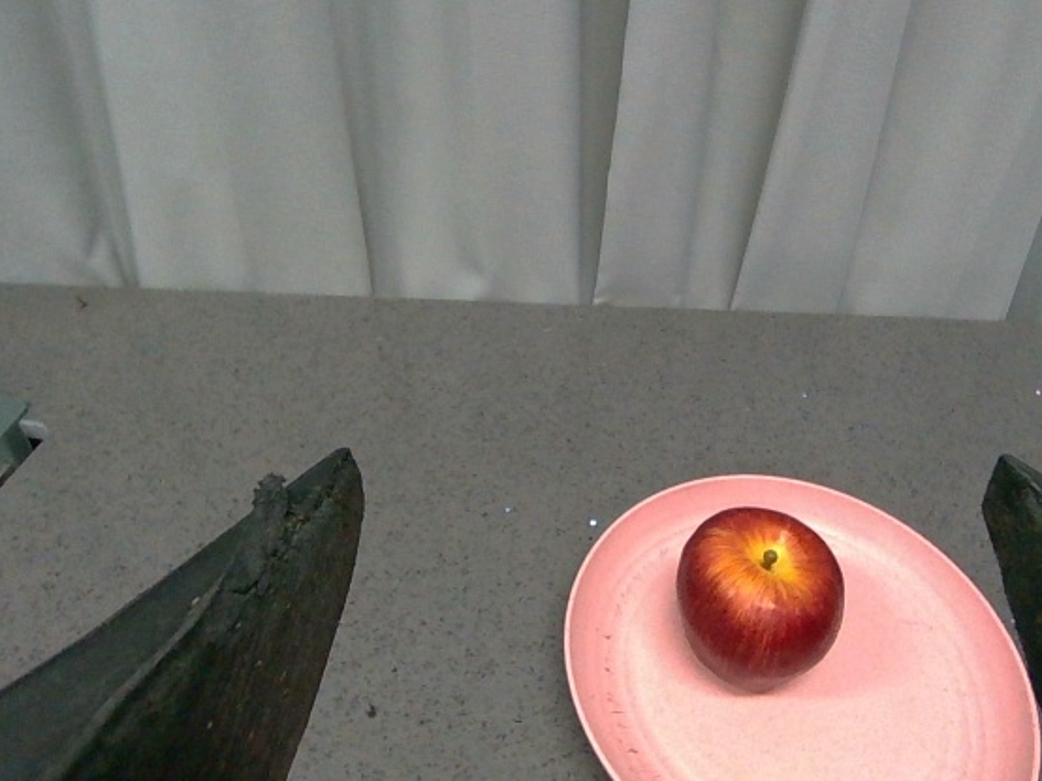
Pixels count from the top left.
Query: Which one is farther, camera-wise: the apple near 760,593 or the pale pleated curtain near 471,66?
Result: the pale pleated curtain
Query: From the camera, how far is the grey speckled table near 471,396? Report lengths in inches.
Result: about 22.3 inches
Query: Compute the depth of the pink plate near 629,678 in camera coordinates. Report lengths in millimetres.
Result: about 369 millimetres
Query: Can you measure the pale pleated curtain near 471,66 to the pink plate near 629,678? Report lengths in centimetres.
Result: about 44.0 centimetres
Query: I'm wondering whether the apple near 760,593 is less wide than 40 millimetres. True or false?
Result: false
